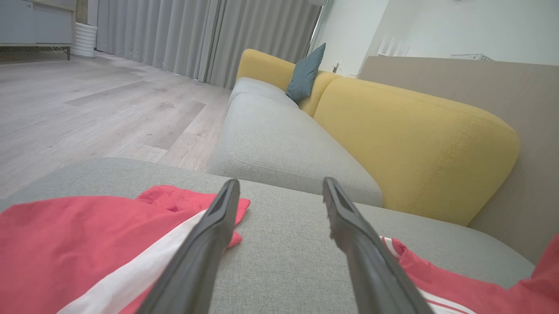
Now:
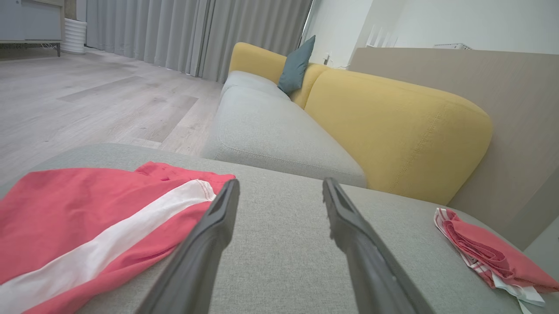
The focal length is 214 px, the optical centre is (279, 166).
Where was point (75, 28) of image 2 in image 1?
[86, 32]
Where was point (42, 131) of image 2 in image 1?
[47, 137]
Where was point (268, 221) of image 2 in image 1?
[289, 258]
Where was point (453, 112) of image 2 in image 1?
[480, 128]
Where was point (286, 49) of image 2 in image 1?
[295, 56]
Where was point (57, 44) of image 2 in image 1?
[68, 48]
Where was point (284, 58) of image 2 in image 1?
[292, 65]
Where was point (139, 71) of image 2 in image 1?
[147, 76]
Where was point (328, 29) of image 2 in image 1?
[337, 37]
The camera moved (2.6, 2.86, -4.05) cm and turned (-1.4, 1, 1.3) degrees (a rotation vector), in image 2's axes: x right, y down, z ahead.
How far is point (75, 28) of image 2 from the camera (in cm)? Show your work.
Same point in image 1: (86, 32)
Lens distortion: too large to triangulate
Depth ≈ 225.7 cm
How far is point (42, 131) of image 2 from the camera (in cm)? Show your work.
Same point in image 1: (47, 137)
Lens distortion: too large to triangulate
Depth ≈ 93.3 cm
